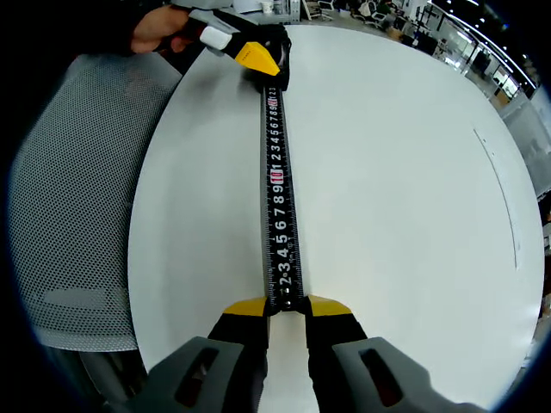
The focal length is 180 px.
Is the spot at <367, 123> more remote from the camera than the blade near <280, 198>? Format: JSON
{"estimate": true}

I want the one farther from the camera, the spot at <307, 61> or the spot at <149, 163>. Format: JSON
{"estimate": "spot at <307, 61>"}

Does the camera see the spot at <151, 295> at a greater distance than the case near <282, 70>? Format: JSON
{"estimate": false}

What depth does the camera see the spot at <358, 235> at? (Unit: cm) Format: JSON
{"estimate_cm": 13.8}

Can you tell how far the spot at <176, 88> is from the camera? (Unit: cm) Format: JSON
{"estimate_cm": 24.0}

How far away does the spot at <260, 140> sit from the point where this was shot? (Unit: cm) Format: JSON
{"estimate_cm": 16.7}

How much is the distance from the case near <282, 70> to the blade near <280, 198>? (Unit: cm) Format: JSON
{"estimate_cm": 16.0}

